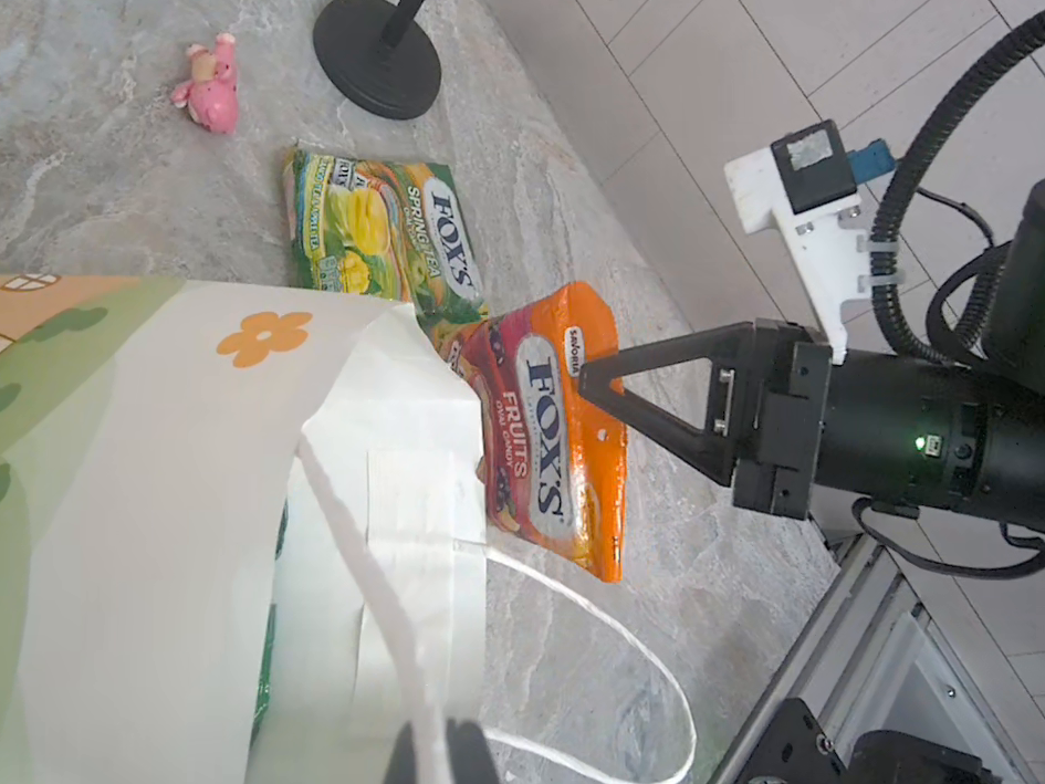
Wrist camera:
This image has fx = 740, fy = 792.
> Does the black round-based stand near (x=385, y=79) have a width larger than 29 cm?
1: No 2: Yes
1
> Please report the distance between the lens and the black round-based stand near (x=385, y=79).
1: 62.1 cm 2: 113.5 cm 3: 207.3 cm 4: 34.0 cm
1
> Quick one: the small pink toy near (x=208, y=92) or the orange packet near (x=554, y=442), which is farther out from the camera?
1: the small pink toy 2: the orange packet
1
